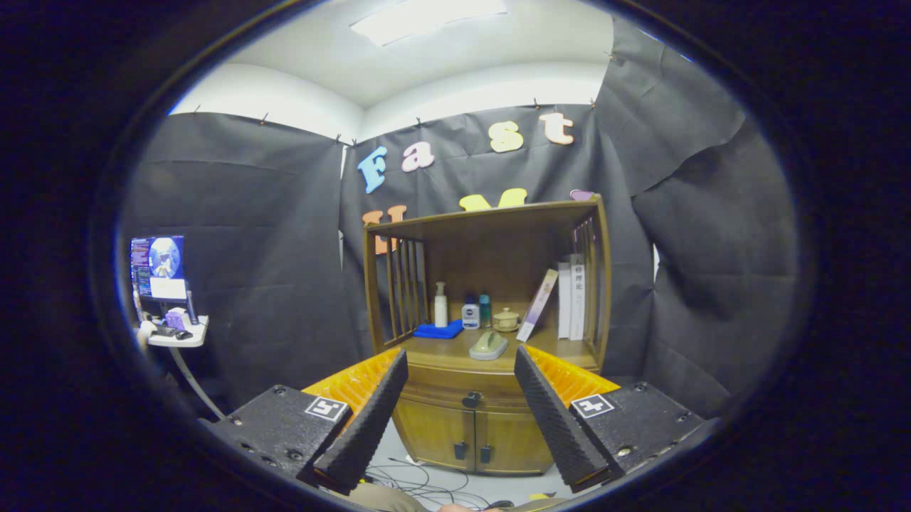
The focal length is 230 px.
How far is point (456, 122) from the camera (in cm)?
128.9
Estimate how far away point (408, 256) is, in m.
0.768
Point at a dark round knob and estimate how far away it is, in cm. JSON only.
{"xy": [472, 399], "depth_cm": 41.9}
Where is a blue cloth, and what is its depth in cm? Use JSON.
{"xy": [441, 333], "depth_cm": 69.3}
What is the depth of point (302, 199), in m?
1.121
